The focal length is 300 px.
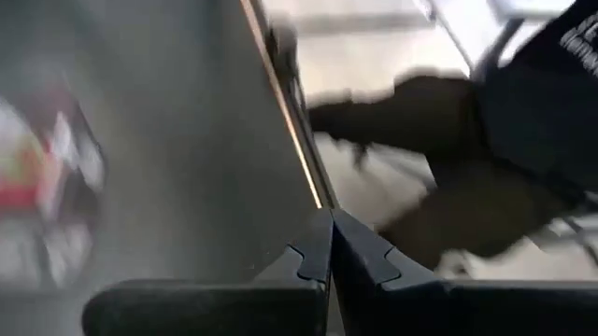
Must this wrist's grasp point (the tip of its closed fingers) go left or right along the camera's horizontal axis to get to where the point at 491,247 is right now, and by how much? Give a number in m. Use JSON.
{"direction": "right", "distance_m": 0.311}

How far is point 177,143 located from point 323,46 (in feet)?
5.168

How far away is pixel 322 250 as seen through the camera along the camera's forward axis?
7.2 centimetres

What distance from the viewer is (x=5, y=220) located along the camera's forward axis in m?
0.281

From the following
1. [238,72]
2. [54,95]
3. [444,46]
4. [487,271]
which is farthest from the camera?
[444,46]

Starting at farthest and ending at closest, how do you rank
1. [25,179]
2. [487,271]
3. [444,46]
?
1. [444,46]
2. [487,271]
3. [25,179]

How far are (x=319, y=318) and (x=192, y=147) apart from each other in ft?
1.160

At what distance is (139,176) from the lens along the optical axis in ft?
1.081

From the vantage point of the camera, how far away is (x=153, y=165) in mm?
338

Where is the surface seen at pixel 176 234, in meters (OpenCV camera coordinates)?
(-0.131, 0.066, 0.313)

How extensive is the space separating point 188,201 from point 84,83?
19.7cm

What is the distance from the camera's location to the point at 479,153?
0.549 meters

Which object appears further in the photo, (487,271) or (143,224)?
(487,271)

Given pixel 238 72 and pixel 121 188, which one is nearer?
pixel 121 188

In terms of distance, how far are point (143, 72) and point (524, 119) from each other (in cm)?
58.2

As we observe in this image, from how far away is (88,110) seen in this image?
1.138 ft

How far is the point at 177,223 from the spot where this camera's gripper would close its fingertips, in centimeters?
25.5

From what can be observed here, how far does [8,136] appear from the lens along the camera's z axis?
314 millimetres

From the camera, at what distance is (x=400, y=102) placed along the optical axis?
605mm

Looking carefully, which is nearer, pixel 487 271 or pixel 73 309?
pixel 73 309

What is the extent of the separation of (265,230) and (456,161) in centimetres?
41.9

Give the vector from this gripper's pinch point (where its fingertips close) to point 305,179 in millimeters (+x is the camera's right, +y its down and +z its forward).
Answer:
(-6, -8, 268)

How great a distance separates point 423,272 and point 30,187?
0.378 metres

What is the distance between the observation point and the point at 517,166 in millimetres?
503

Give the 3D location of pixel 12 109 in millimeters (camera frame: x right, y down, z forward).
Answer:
(-316, -67, 326)

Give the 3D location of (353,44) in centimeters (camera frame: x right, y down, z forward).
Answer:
(31.2, -76.7, 182.6)

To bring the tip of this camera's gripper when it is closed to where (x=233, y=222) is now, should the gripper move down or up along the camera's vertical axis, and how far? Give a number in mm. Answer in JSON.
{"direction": "down", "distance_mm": 38}
